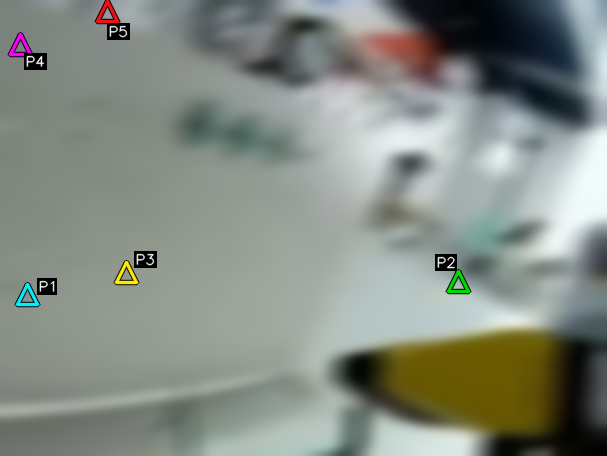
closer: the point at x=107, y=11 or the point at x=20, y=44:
the point at x=20, y=44
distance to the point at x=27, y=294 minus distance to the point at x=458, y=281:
-1629mm
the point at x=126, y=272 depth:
387mm
